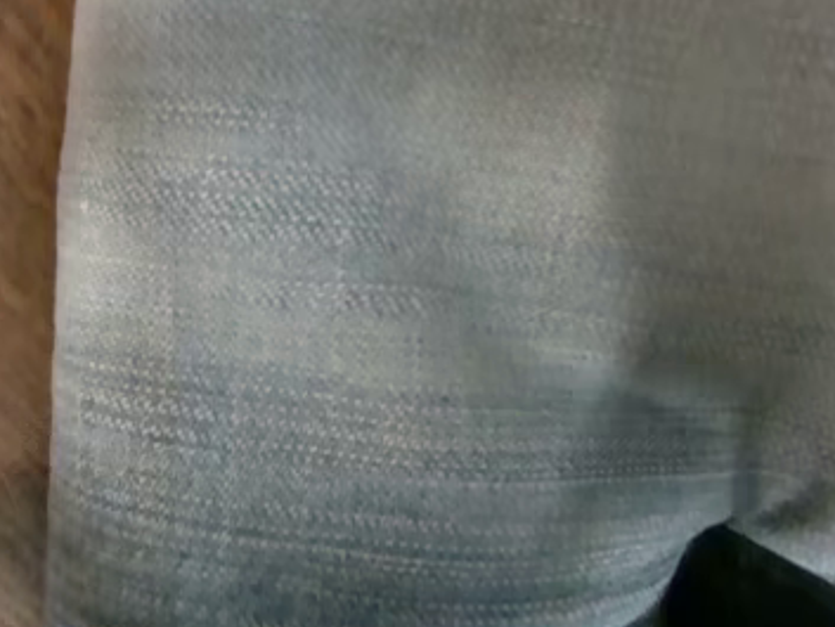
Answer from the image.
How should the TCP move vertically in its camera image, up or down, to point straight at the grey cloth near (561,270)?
up
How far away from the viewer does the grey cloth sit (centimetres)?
about 8.2 cm
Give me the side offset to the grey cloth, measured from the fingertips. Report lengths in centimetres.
right 2.8 cm
